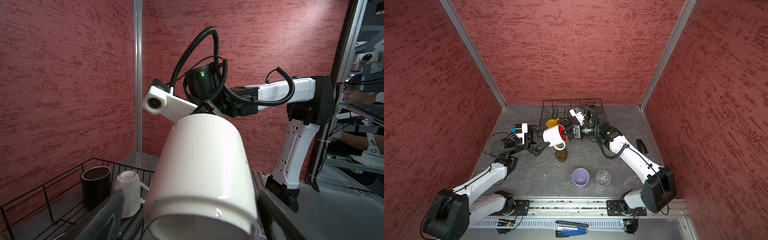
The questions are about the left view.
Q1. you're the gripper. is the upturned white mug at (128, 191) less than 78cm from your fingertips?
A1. yes

